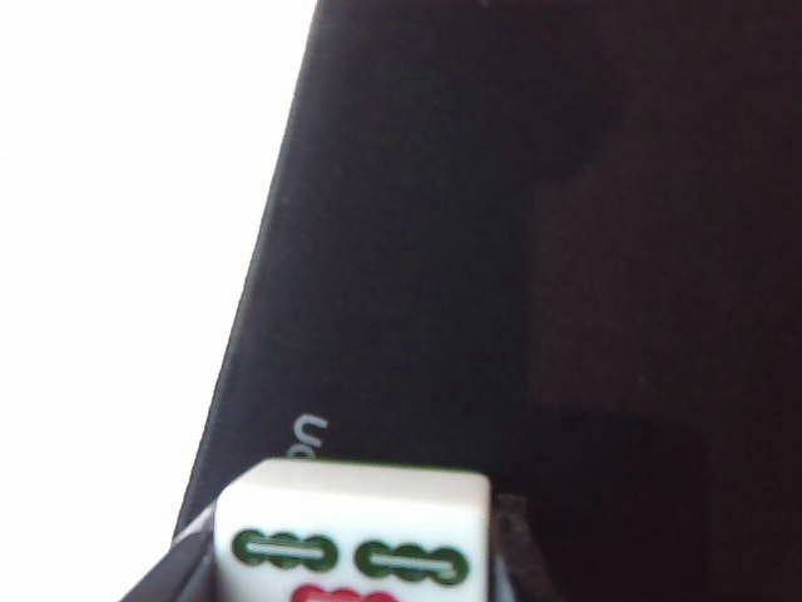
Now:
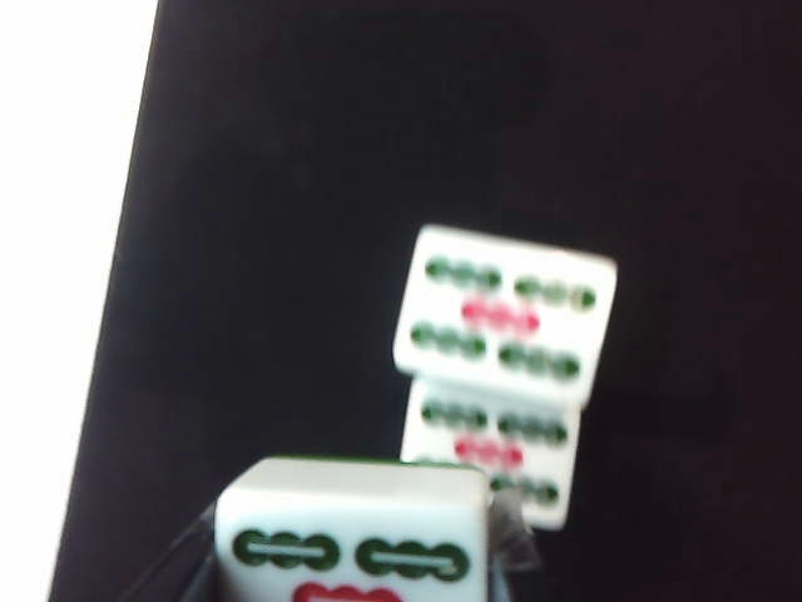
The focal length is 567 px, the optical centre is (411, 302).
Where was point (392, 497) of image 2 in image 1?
moved
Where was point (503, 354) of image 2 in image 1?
out of view
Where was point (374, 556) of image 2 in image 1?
moved
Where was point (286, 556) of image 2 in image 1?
moved
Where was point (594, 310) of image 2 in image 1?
out of view
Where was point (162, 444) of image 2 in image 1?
[433, 120]
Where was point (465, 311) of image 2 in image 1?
out of view
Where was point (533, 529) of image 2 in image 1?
out of view
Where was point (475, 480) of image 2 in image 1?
moved
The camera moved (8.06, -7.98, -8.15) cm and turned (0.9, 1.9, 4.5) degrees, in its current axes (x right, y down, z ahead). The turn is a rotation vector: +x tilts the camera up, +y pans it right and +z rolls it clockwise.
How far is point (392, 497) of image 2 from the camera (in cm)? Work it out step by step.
In image 1: it moved, so can't triangulate
Depth ≈ 8.9 cm
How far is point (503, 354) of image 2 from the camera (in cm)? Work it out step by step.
In image 1: out of view, so can't triangulate
Depth ≈ 12.7 cm
